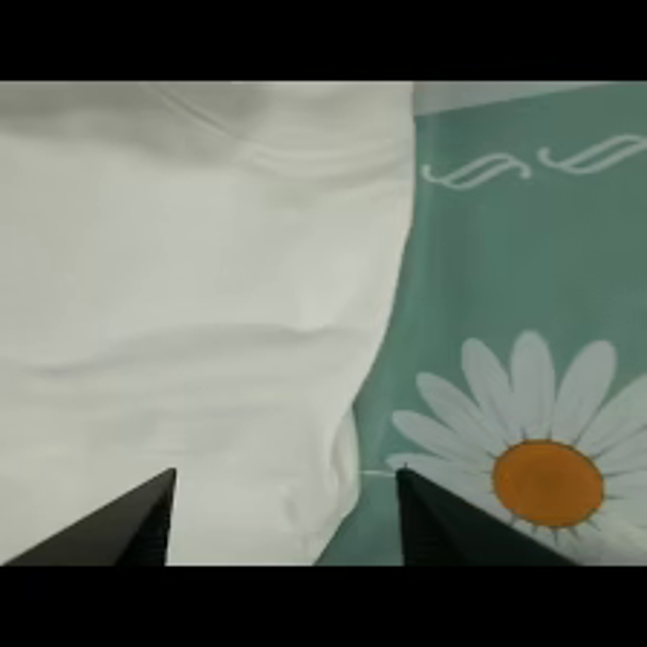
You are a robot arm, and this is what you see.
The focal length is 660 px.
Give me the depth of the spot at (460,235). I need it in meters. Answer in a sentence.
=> The range from the camera to the spot at (460,235) is 0.225 meters.
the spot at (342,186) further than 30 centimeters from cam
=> no
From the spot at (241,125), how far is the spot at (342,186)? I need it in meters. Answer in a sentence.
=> The vector from the spot at (241,125) to the spot at (342,186) has a length of 0.043 meters.
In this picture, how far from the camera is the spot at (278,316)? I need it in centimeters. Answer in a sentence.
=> The camera sees the spot at (278,316) at a depth of 27.0 centimeters.
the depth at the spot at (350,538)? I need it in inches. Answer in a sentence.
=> The camera sees the spot at (350,538) at a depth of 12.3 inches.
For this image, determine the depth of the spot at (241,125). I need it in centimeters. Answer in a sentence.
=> The distance between the lens and the spot at (241,125) is 23.7 centimeters.
